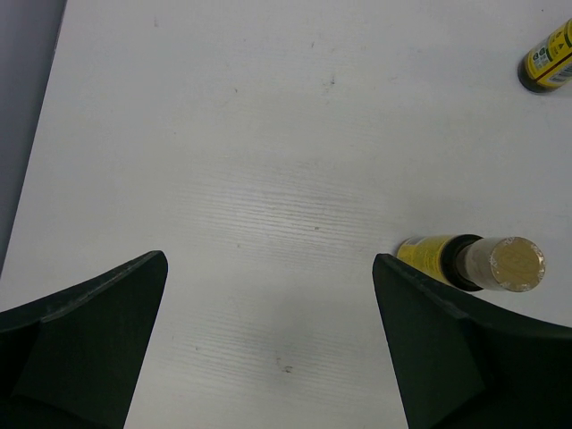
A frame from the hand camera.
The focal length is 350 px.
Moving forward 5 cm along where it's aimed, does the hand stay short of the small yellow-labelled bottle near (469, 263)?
No
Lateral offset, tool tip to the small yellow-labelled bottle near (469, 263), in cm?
Right 10.8 cm
